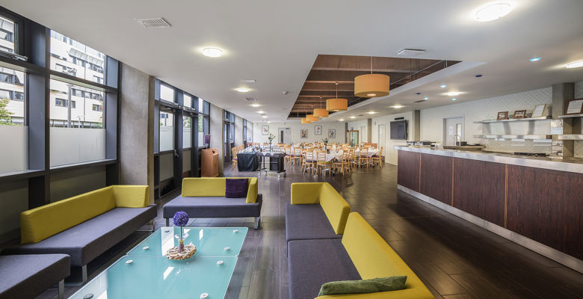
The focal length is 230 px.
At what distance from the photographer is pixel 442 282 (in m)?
2.33

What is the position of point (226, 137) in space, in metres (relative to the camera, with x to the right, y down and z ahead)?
(-3.42, -0.65, 12.42)

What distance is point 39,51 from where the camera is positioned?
279 cm

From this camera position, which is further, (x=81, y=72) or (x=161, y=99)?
(x=161, y=99)

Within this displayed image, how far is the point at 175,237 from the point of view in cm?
273

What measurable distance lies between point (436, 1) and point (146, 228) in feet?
15.2

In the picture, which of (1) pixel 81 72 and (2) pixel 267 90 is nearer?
(1) pixel 81 72

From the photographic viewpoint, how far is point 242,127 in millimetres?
15648

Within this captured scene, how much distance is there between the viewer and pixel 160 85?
538 cm

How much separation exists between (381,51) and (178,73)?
353 centimetres

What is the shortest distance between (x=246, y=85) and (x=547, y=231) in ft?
17.9

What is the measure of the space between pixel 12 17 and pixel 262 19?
2.80 m

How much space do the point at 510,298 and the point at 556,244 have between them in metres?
1.29

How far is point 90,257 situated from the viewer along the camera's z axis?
2.36 m

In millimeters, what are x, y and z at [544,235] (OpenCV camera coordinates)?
(3044, 1030, 2822)

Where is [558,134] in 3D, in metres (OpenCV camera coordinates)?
(5.76, -0.33, 5.06)

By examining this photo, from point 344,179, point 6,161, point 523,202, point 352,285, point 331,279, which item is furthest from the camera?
point 344,179

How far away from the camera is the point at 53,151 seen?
10.1 ft

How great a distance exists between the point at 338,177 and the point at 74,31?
283 inches

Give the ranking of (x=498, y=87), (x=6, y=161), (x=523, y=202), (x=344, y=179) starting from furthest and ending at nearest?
(x=344, y=179) > (x=498, y=87) > (x=523, y=202) > (x=6, y=161)

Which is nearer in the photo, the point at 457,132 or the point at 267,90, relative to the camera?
the point at 267,90

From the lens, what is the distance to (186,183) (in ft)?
13.4

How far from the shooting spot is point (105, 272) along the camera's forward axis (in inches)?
80.4
